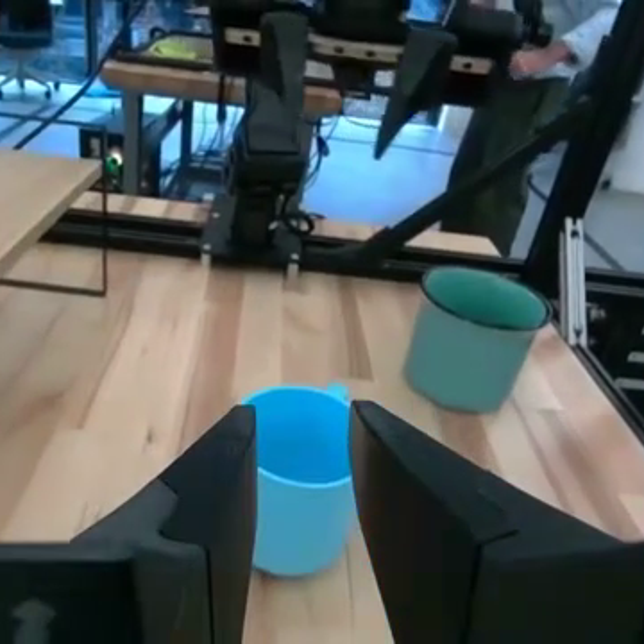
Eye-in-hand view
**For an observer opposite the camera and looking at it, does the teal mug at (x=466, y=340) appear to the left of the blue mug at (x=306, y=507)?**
yes

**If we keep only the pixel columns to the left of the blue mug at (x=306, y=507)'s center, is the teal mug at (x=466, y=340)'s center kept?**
no

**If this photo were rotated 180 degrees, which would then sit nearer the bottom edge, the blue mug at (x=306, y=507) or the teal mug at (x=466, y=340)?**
the teal mug

